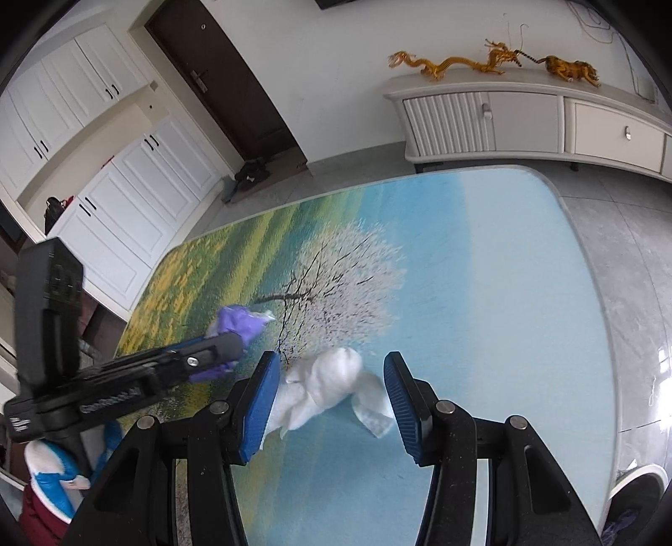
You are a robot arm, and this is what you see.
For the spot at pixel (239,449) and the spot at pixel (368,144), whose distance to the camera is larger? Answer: the spot at pixel (368,144)
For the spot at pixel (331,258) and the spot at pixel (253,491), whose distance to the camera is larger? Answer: the spot at pixel (331,258)
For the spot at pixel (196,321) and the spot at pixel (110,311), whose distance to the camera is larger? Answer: the spot at pixel (110,311)
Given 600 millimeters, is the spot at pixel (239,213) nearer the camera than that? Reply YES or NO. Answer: NO
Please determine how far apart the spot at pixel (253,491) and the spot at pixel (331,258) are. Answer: 178 millimeters
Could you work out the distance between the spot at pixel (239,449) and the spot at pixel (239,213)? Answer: 1708 millimeters
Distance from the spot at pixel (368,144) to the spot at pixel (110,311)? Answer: 1916 millimeters
